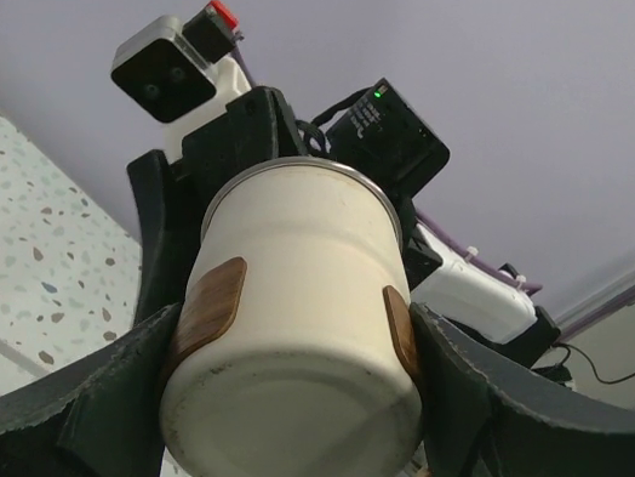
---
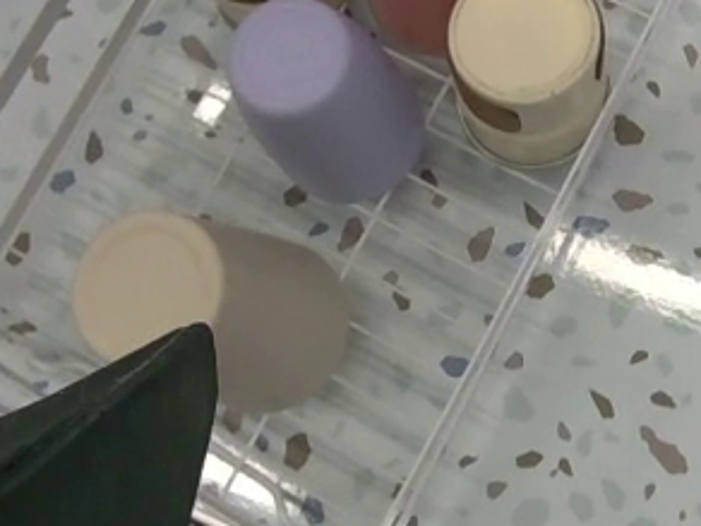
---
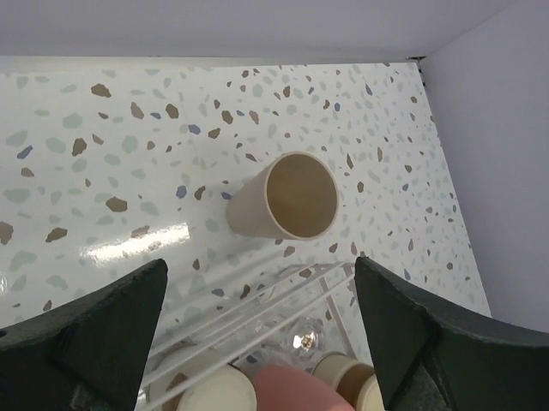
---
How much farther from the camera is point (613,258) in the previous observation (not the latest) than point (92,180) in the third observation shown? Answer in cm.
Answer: 14.4 cm
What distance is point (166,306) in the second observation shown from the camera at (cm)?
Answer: 35.7 cm
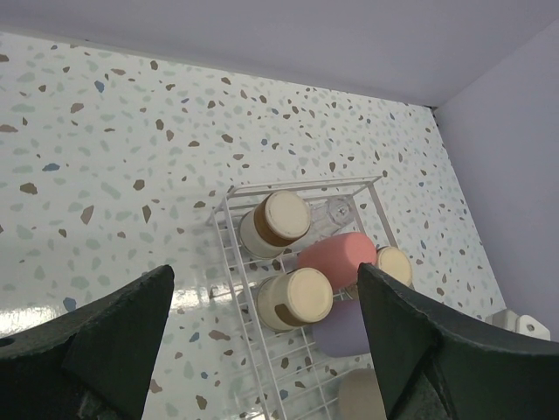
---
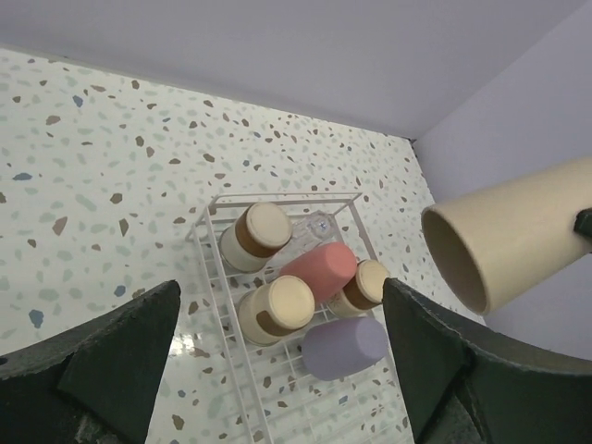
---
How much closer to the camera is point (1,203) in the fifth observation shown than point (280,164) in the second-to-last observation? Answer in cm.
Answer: 19.6 cm
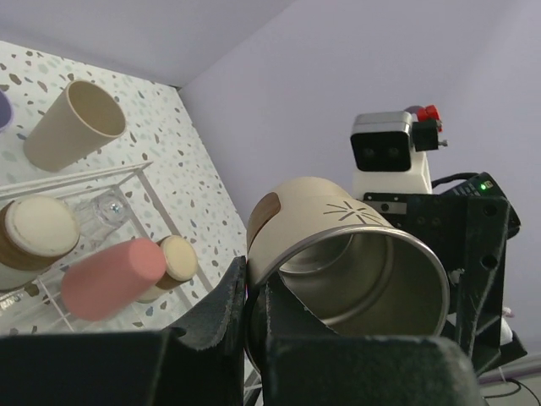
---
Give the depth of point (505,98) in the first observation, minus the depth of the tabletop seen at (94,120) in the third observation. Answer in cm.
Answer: 35.7 cm
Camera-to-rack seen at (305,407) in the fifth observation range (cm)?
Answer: 51.5 cm
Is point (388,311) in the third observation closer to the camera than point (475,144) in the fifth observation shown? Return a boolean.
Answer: true
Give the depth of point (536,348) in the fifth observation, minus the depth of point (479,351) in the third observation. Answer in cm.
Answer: 2.1 cm
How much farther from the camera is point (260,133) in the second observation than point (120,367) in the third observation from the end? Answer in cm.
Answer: 31.4 cm
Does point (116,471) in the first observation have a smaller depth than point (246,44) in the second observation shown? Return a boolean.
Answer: true
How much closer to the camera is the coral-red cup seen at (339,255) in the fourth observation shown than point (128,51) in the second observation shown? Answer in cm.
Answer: 14.7 cm
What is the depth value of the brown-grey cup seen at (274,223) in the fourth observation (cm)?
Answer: 41.9 cm
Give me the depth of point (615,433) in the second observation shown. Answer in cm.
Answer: 47.6 cm
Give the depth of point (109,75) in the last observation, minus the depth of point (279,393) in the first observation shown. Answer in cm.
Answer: 59.4 cm
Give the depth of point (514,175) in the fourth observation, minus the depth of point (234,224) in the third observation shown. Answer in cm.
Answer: 40.4 cm
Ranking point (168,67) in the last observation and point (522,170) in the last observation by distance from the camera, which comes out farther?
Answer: point (168,67) in the last observation
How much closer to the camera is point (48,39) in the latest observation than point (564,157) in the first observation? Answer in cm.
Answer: 16.9 cm
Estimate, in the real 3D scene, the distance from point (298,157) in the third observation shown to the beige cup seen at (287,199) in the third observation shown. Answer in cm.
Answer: 7.1 cm
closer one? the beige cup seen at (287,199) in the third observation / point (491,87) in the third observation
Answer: the beige cup seen at (287,199) in the third observation
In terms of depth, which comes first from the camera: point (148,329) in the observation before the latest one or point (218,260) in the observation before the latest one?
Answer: point (148,329) in the observation before the latest one
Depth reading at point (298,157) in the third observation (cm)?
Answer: 33.3 cm
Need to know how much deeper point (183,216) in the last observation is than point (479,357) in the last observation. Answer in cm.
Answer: 50.1 cm
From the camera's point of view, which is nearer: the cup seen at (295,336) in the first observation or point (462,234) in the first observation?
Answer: the cup seen at (295,336) in the first observation
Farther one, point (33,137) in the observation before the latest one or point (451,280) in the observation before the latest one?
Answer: point (33,137) in the observation before the latest one
